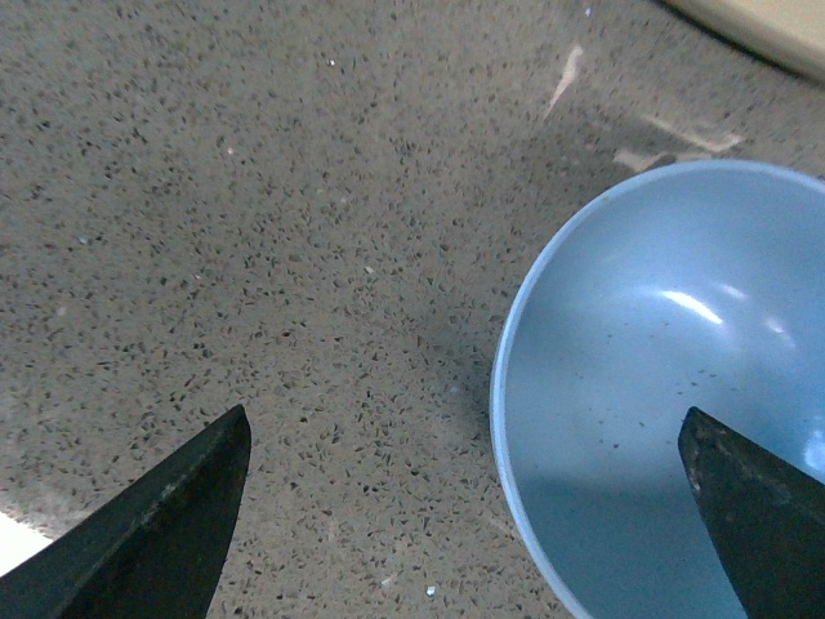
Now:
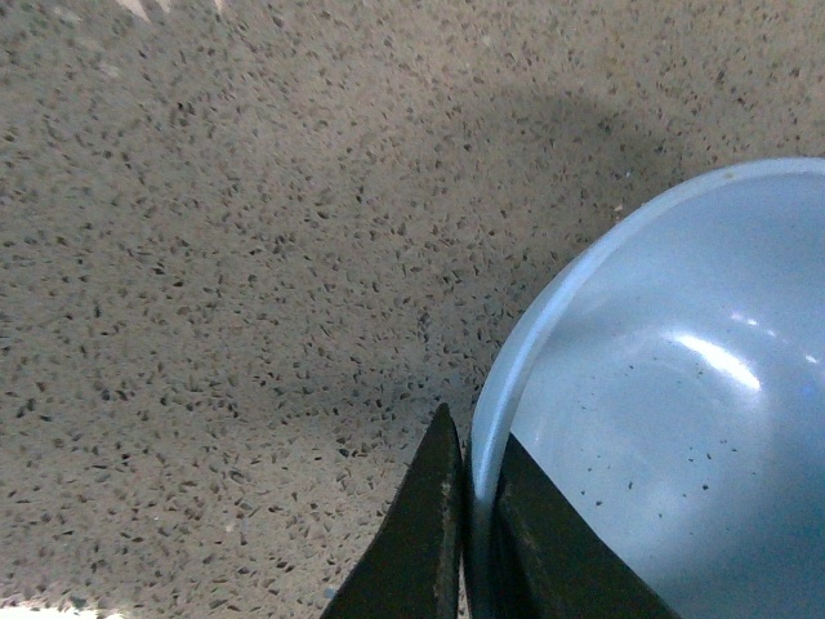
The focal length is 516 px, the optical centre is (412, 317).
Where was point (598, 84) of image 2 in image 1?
out of view
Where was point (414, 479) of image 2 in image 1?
on the gripper
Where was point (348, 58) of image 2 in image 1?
out of view
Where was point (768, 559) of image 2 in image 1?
out of view
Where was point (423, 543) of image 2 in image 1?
on the gripper
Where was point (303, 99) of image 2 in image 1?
out of view
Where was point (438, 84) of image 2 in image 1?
out of view
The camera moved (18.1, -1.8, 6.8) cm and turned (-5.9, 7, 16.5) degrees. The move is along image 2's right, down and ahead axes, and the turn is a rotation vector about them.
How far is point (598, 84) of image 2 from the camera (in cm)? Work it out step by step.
Match in image 1: out of view, so can't triangulate
Depth ≈ 17.0 cm
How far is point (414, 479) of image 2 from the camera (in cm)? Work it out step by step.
Match in image 1: it moves with the camera, so can't triangulate
Depth ≈ 7.8 cm
